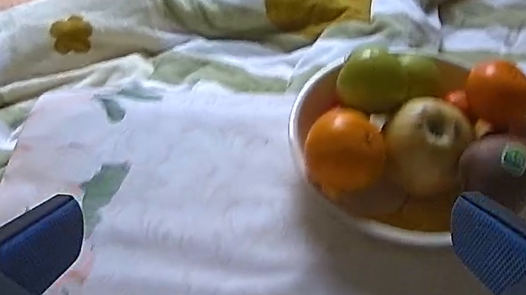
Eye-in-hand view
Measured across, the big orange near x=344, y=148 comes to 2 inches.
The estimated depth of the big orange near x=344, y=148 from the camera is 14 inches.
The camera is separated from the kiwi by 13 inches.
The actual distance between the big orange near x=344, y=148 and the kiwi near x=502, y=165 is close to 4 inches.
